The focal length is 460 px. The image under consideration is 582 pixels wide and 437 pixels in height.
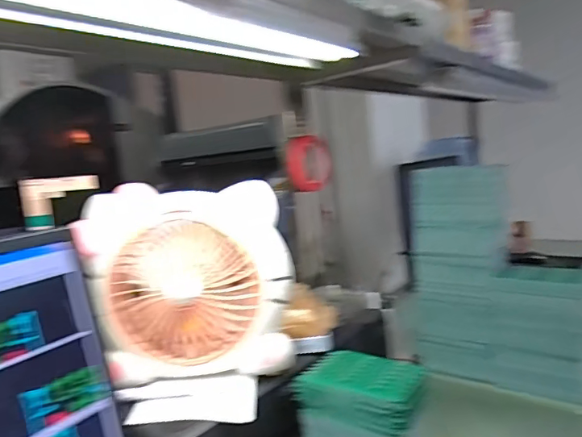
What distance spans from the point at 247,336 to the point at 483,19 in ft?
3.58

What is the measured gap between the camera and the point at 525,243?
5.339ft

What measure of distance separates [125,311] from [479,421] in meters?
0.58

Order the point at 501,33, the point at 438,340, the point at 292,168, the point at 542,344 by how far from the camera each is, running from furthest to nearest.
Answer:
the point at 501,33
the point at 292,168
the point at 438,340
the point at 542,344

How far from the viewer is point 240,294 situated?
1.941ft

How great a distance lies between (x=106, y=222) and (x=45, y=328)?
0.542ft

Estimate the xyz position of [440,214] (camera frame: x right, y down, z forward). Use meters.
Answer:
(0.253, -0.006, 0.782)

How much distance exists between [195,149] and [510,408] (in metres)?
2.19

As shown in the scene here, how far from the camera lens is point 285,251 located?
2.006 ft

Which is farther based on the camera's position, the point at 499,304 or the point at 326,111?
the point at 326,111

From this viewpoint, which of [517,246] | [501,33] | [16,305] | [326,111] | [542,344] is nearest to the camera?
[16,305]

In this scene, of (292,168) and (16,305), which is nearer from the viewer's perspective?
(16,305)

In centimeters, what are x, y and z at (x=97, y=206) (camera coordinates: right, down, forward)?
(-25.4, -1.5, 60.5)

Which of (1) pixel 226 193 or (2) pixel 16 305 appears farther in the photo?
(1) pixel 226 193

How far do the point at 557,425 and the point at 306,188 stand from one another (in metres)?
0.59

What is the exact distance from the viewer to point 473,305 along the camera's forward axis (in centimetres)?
76.4

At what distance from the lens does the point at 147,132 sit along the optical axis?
274.7cm

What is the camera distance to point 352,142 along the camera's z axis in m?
1.90

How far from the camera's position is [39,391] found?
1.494 feet

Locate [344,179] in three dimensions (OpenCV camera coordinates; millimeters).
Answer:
(229, -167, 1974)

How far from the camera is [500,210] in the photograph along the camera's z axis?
707mm

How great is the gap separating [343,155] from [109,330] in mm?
1476

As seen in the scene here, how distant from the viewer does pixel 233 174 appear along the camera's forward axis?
8.345 ft
